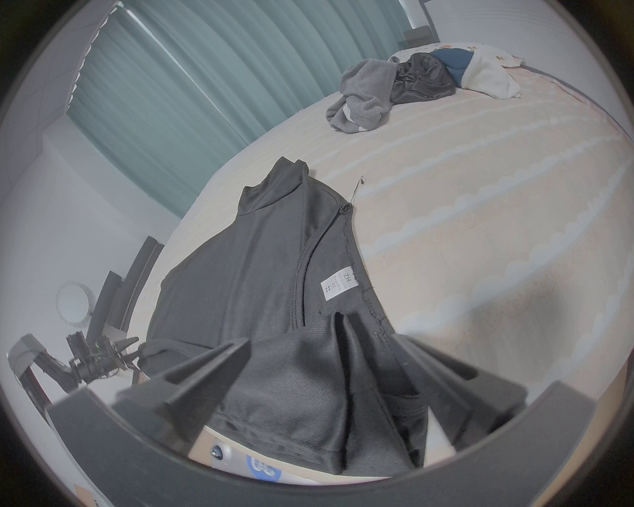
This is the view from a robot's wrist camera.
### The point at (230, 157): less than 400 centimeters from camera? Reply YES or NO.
YES

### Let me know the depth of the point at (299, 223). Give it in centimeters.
21.9 centimeters

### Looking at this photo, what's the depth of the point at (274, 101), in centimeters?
108.2 centimeters

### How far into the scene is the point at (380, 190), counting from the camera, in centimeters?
18.6 centimeters

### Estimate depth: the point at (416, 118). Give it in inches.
9.2 inches

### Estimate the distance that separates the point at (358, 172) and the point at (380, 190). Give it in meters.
0.059 meters

